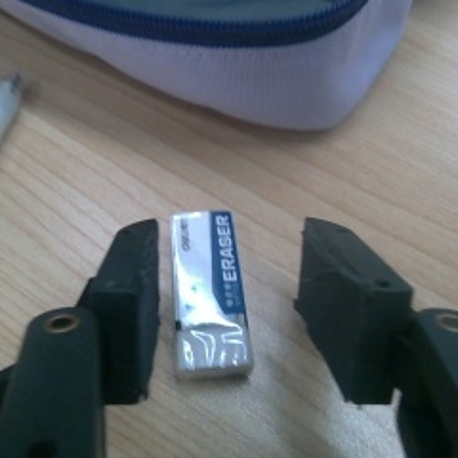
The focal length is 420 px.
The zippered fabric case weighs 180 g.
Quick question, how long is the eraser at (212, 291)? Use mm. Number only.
43
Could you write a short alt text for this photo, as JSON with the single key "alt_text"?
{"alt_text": "A wrapped eraser on a wood-grain surface between two black gripper fingers, with a zippered fabric case behind it."}
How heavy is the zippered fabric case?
The zippered fabric case weighs 180 g.
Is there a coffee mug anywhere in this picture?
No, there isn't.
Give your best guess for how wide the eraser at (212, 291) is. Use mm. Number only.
17
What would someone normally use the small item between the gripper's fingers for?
It is normally used to rub out pencil marks.
